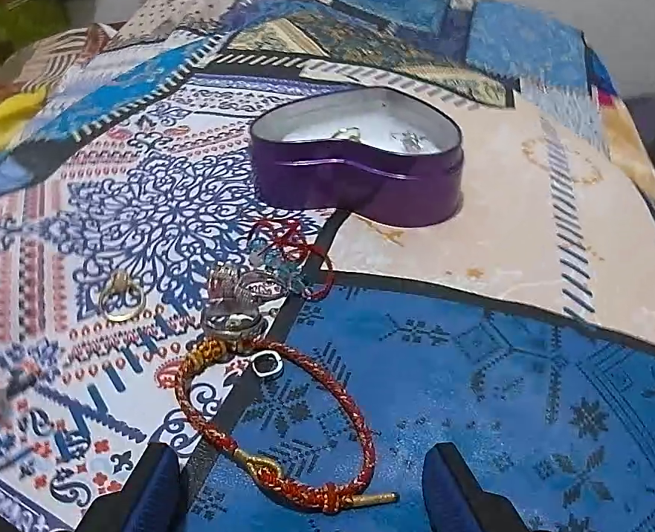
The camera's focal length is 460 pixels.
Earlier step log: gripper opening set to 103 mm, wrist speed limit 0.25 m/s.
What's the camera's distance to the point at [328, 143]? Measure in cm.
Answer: The camera is 19.2 centimeters from the point at [328, 143].
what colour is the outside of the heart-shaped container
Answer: Purple
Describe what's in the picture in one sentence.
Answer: An open heart-shaped tin sits on a colorful patterned fabric with a braided bracelet, rings and other small jewelry in front of it, and two dark gripper fingers show at the bottom edge.
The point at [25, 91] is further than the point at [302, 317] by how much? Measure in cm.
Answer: The gap is 67.2 centimeters.
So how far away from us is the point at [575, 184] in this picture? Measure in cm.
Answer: The point at [575, 184] sits about 22.8 centimeters away.
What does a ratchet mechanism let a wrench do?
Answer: Turn a fastener one way without being repositioned
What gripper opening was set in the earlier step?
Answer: 103 mm
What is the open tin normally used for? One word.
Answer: Storage
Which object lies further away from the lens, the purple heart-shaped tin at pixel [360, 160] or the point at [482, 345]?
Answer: That would be the purple heart-shaped tin at pixel [360, 160].
